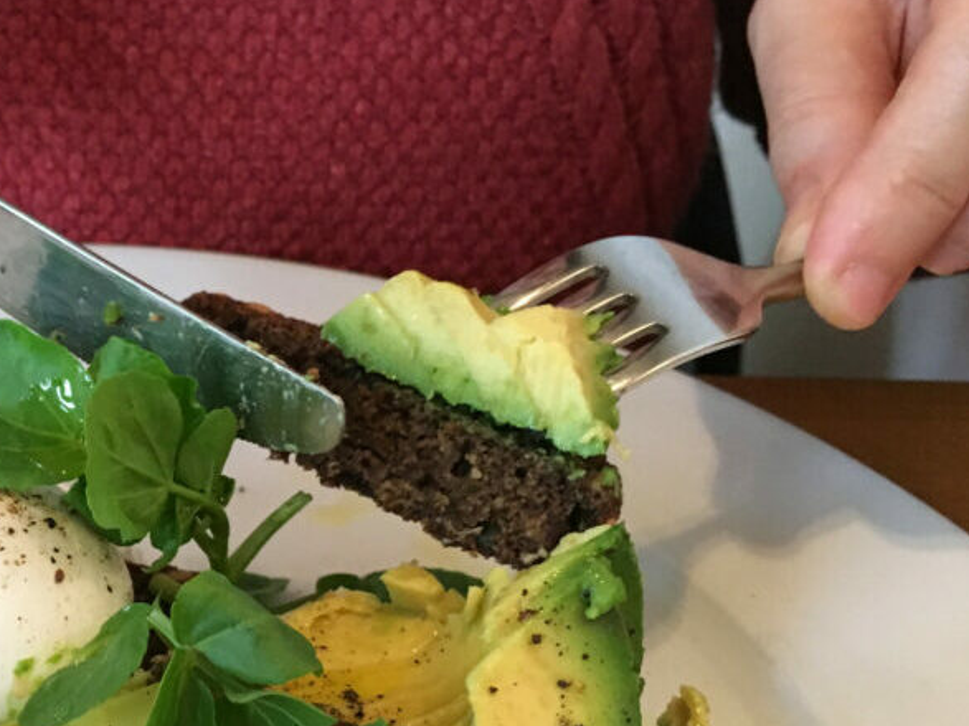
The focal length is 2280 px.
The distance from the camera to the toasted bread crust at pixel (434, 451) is 16 inches.
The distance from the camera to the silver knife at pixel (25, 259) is 17 inches.
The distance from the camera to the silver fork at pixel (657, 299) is 17 inches.
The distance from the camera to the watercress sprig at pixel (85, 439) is 15 inches.
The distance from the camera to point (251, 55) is 21 inches.
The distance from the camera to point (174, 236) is 22 inches.
